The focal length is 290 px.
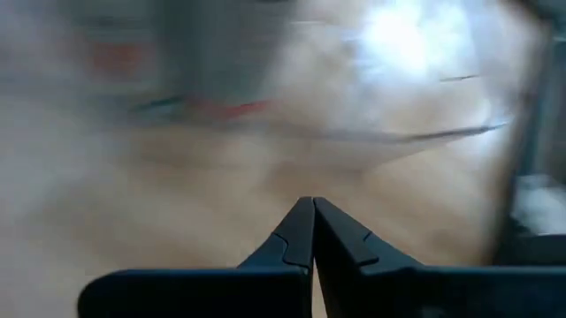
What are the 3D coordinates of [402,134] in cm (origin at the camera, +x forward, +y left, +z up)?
(27.6, -10.9, 2.3)

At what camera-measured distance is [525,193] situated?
0.898ft

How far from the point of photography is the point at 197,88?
0.226 meters

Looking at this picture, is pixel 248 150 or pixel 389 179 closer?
pixel 248 150

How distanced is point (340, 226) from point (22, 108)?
223mm

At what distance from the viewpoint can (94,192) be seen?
7.19 inches

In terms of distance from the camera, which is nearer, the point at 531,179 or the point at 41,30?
the point at 41,30

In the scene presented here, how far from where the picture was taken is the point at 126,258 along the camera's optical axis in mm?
177

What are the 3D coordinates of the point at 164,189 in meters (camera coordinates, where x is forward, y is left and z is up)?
(0.196, 0.087, -0.021)

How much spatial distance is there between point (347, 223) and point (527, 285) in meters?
0.047

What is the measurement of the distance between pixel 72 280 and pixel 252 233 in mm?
109

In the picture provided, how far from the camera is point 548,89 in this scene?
0.352 m

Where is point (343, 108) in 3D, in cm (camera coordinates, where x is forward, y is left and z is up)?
(26.4, -5.0, 4.7)

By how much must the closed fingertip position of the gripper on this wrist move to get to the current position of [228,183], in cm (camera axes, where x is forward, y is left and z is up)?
(10.2, 5.6, 0.0)

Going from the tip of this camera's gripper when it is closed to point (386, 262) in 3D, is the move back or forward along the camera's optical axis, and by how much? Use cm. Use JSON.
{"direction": "back", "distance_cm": 5.0}

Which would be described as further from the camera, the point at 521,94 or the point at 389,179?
the point at 521,94

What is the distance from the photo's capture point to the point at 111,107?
20.2 cm

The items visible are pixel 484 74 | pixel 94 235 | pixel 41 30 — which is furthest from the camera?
pixel 484 74

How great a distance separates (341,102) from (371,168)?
0.066m

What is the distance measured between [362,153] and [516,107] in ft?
0.768

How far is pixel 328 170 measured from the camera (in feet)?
0.785

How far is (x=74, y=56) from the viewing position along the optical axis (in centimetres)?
20.5

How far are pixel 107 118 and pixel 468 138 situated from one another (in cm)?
33.3

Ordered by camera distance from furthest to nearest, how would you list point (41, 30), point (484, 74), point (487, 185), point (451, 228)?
1. point (484, 74)
2. point (487, 185)
3. point (451, 228)
4. point (41, 30)

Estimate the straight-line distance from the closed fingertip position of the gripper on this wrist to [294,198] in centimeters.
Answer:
11.5

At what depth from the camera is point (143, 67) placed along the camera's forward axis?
0.218m

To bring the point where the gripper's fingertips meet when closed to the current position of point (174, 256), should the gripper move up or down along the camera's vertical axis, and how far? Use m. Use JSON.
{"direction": "down", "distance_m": 0.045}
